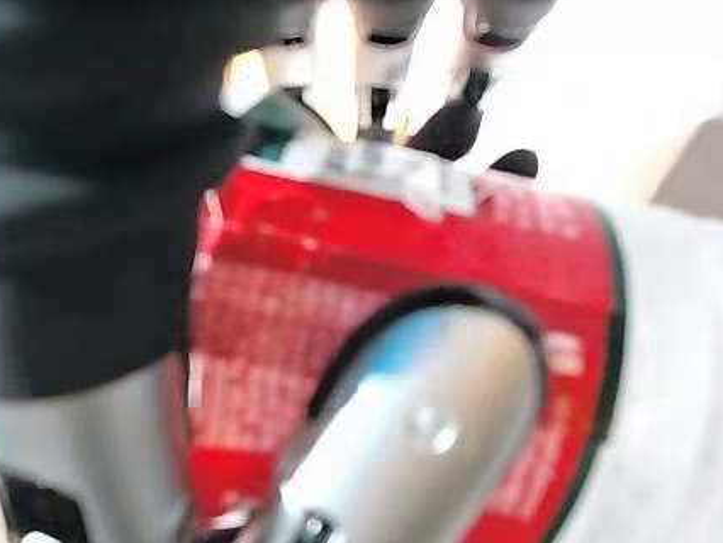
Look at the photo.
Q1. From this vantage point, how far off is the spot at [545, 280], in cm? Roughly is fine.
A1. 9 centimeters

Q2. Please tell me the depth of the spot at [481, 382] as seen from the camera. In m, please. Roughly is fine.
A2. 0.07 meters

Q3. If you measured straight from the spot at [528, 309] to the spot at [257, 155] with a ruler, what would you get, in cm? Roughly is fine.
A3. 5 centimeters

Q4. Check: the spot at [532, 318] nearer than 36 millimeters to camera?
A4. No

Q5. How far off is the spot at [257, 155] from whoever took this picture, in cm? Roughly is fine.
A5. 10 centimeters

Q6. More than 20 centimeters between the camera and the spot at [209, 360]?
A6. No

